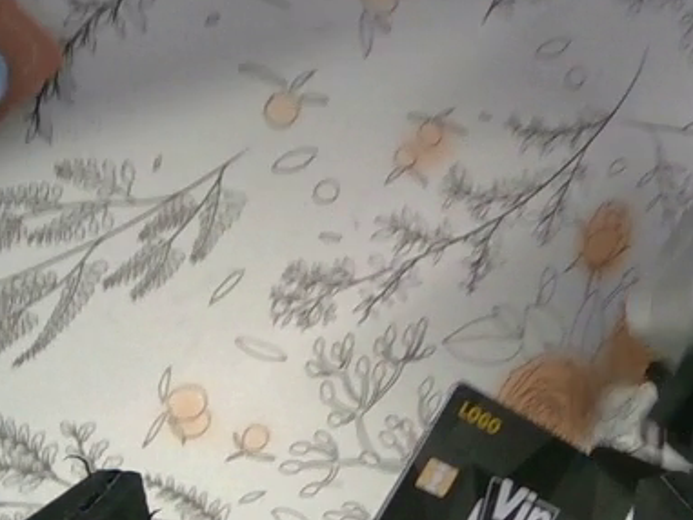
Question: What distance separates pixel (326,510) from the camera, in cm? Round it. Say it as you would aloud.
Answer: Twenty-one centimetres.

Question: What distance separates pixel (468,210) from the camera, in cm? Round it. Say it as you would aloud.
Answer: Twenty-one centimetres.

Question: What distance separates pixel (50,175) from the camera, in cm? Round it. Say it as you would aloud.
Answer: Seventeen centimetres.

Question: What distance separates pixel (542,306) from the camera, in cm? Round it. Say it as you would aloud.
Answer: Twenty-three centimetres.

